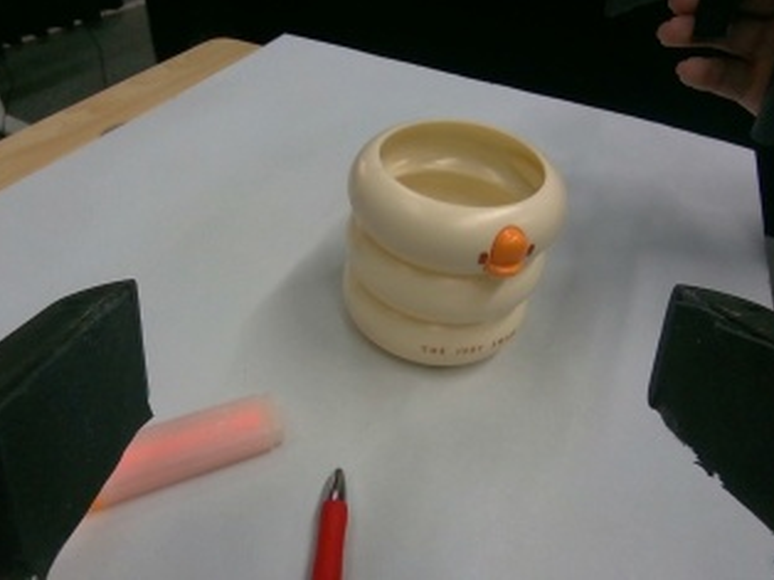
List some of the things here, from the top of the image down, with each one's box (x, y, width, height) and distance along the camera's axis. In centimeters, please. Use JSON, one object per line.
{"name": "cream duck cup", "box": [343, 121, 224, 244], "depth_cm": 22.2}
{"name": "translucent pink tube", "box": [94, 395, 189, 116], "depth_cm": 22.8}
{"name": "red pen", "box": [311, 469, 37, 111], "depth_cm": 21.1}

